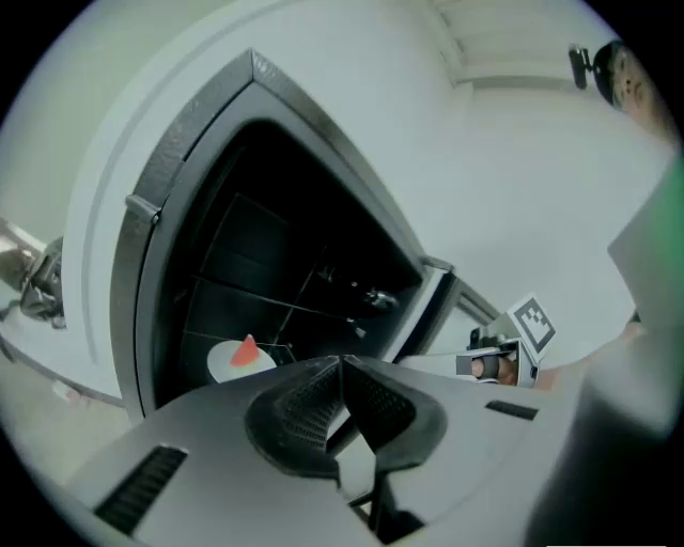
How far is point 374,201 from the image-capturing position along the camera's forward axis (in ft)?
0.503

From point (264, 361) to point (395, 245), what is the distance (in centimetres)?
38.3

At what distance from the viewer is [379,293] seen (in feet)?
1.024

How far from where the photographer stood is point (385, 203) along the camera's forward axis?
0.163 metres

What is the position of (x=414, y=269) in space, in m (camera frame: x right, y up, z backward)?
(0.126, 0.009, -0.269)

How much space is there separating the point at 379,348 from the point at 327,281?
0.674 ft

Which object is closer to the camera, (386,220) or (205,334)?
(386,220)

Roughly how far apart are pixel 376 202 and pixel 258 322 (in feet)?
1.523

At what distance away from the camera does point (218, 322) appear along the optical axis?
1.193 ft

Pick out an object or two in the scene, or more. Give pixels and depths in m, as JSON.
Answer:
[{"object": "plate", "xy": [223, 361], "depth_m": 0.261}]

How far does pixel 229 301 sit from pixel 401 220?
0.435 meters

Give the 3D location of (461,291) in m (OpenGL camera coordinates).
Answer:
(0.221, -0.030, -0.261)

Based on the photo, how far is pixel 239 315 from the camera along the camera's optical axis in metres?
0.403

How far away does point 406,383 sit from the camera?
0.229ft

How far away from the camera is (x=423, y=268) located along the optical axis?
279mm

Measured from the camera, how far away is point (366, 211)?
0.157m

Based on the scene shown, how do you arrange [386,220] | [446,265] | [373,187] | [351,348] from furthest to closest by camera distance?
[351,348] > [446,265] > [386,220] > [373,187]
